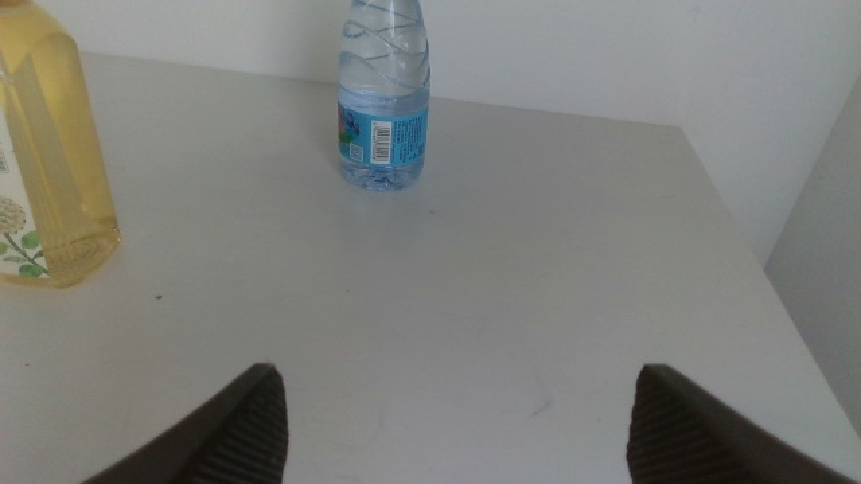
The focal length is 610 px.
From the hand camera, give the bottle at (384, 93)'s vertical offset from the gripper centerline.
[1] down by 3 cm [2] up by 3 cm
2
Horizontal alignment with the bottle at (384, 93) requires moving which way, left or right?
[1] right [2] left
2
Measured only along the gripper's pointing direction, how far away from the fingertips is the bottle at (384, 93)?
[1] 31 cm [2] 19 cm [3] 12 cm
1
